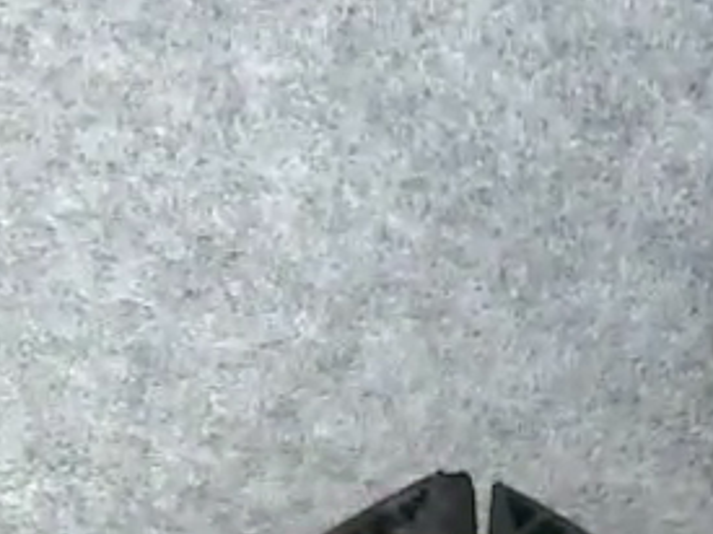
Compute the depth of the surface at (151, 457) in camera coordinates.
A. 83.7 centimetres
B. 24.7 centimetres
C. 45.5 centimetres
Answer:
B
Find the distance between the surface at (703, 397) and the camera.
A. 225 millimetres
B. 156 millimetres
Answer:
A
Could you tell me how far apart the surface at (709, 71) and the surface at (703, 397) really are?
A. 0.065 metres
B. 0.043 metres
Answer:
A
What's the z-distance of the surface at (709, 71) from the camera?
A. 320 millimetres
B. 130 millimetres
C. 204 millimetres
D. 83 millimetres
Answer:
C
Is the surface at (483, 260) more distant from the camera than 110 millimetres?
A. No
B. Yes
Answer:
B
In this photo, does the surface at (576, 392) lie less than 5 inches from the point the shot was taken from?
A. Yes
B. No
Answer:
B
